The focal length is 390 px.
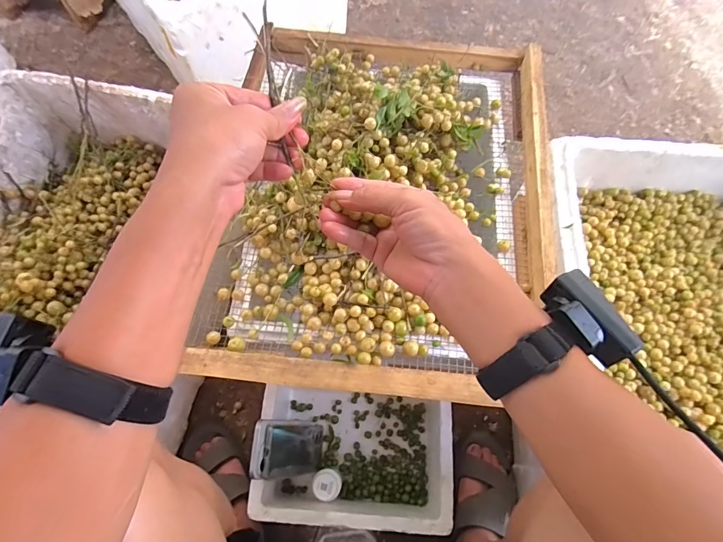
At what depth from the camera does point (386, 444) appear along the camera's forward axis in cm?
70.8

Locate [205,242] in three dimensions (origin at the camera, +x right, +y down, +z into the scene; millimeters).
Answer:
(-102, -19, 256)

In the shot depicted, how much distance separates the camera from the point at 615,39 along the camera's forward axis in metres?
1.16

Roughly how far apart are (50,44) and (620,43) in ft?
5.31

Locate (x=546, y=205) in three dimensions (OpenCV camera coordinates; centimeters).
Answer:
(25.1, -8.9, 52.7)

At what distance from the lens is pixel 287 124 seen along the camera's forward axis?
317mm

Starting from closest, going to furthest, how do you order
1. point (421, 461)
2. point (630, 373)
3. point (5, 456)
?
point (5, 456) → point (630, 373) → point (421, 461)

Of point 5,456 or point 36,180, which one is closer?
point 5,456

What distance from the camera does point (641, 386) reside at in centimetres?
54.9

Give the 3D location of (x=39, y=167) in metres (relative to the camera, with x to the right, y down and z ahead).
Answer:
(-0.631, -0.203, 0.761)

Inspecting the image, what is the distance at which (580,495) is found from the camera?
0.24 meters

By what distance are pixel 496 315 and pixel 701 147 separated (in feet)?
2.06

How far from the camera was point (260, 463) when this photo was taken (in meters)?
0.56

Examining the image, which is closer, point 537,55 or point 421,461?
point 537,55

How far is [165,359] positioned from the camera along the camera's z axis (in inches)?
9.12

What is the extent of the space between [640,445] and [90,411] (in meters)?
0.30

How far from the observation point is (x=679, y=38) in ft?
3.75

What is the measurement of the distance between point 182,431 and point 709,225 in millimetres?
1006

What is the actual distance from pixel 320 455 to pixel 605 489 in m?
0.55

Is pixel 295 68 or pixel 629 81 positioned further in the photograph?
pixel 629 81

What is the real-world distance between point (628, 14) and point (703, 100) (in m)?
0.36

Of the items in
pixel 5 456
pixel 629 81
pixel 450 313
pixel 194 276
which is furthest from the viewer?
pixel 629 81

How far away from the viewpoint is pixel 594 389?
24.1 centimetres
